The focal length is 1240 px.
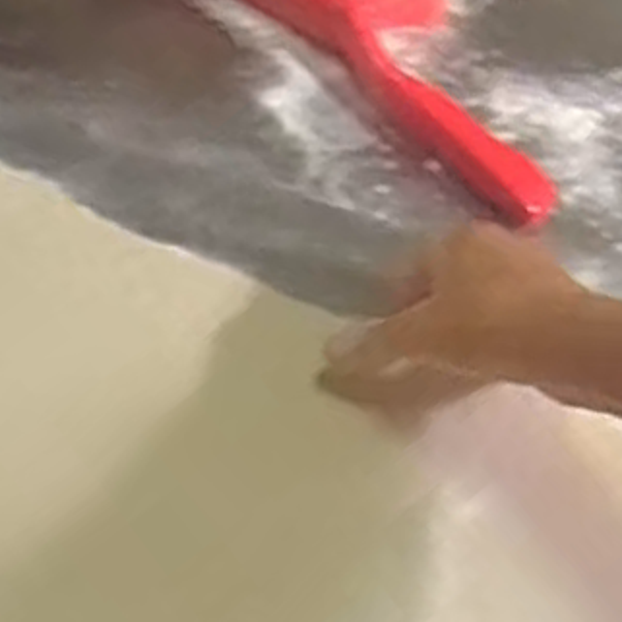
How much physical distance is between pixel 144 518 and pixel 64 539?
0.04 metres

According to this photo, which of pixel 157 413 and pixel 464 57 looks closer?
pixel 157 413

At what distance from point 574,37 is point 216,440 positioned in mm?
357

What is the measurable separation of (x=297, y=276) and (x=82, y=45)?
0.21 m

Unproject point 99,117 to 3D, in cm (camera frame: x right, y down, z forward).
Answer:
(-11.5, -10.5, 68.2)

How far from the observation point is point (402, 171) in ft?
2.17

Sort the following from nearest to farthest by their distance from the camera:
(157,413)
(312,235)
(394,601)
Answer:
1. (394,601)
2. (157,413)
3. (312,235)

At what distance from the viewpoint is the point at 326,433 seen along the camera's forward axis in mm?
546

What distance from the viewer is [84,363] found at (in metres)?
0.56

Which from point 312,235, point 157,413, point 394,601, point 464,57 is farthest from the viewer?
point 464,57

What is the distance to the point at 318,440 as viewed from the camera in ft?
1.79

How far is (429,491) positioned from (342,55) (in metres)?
0.29

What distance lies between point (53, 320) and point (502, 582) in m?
0.24

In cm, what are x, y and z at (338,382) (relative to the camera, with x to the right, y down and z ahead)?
(1.2, 3.2, 55.0)

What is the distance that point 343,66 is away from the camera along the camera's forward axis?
0.71 meters

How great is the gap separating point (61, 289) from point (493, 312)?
227 mm

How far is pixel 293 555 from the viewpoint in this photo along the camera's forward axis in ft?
1.70

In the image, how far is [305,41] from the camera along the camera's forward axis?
0.72m

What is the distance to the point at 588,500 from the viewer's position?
0.52 meters

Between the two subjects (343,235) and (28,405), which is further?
(343,235)

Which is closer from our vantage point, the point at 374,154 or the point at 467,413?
the point at 467,413

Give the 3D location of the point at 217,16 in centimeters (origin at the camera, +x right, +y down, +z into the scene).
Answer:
(-5.5, -17.3, 73.7)

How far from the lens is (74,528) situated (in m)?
0.53
